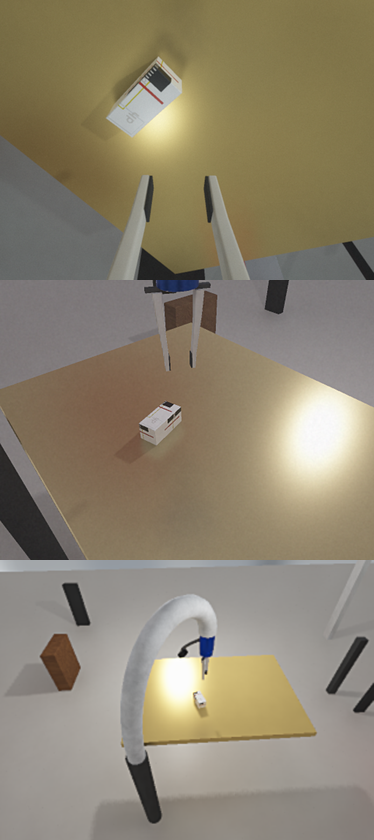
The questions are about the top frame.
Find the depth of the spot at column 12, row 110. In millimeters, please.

The spot at column 12, row 110 appears at a camera distance of 246 mm.

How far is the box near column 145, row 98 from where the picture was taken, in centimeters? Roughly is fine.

From the lens, the box near column 145, row 98 is about 20 cm away.

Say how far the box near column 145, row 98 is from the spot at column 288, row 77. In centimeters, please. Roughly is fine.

The estimated distance from the spot at column 288, row 77 to the box near column 145, row 98 is 16 cm.

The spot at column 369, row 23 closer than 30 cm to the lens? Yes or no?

Yes

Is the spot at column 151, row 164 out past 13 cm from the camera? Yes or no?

Yes

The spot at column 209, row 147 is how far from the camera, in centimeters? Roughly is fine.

Looking through the camera, the spot at column 209, row 147 is about 29 cm away.

